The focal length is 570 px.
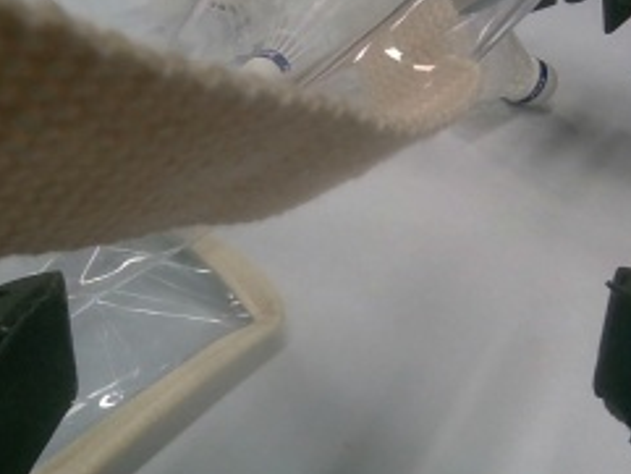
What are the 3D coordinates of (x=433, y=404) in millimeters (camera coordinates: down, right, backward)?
(51, 36, -174)

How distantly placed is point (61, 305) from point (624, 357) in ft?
0.28

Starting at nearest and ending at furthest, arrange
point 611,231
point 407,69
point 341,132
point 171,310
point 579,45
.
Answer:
point 341,132
point 407,69
point 171,310
point 611,231
point 579,45

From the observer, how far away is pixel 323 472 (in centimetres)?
14.9

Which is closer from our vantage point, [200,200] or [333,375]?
[200,200]

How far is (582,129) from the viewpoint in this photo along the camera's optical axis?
1.102 ft

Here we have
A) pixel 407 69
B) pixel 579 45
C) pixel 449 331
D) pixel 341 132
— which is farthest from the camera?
pixel 579 45

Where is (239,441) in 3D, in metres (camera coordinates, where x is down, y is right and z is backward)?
(0.055, -0.021, -0.150)

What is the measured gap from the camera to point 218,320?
17.3cm

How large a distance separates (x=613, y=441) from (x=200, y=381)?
0.428 feet

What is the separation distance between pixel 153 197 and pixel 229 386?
120mm

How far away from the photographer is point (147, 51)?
3.2 centimetres

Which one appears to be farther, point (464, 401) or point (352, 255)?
point (352, 255)

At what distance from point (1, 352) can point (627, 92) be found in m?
0.42

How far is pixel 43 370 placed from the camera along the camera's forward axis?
0.253ft

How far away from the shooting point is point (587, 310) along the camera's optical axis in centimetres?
22.2

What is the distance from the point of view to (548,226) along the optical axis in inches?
10.14

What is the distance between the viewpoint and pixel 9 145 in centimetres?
3.4

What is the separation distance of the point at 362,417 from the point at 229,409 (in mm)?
39

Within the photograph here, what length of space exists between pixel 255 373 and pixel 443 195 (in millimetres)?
130

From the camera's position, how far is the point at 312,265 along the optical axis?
20.5 cm

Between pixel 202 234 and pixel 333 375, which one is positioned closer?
pixel 333 375

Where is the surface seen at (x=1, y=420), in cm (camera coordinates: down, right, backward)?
(2.3, -3.9, -6.6)
